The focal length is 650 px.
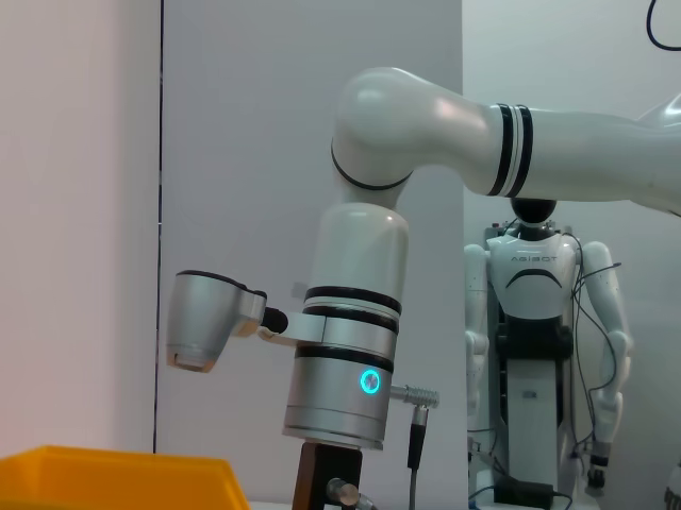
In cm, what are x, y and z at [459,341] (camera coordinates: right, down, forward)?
(15.1, 10.1, 77.8)

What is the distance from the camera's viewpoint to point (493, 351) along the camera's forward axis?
93.00 inches

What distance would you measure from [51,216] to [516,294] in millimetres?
1823

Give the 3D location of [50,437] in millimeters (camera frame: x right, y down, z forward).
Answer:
(-285, 181, 660)

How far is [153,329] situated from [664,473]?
2.268 metres

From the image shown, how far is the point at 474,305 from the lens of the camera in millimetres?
2278

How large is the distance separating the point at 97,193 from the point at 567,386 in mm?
1980

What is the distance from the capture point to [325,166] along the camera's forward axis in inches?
32.01

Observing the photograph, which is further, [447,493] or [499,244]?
[499,244]

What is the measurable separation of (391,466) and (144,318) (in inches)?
13.98

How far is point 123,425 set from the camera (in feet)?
2.553

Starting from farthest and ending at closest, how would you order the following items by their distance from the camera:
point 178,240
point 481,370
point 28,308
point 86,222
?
1. point 481,370
2. point 178,240
3. point 86,222
4. point 28,308

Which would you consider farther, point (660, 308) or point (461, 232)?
point (660, 308)

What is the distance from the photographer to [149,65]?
2.745 feet

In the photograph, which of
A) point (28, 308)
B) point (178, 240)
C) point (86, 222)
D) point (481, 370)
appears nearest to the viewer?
point (28, 308)

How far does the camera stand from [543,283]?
2.205 m

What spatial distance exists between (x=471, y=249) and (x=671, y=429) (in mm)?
1023

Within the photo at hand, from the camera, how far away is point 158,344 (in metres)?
0.843

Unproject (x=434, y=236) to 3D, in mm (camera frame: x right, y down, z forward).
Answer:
(123, -26, 786)

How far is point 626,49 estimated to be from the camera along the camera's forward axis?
8.106 feet

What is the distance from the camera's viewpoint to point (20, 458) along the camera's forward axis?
0.537 metres

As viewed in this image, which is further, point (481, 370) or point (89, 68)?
point (481, 370)

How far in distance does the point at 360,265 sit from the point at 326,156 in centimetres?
36.8
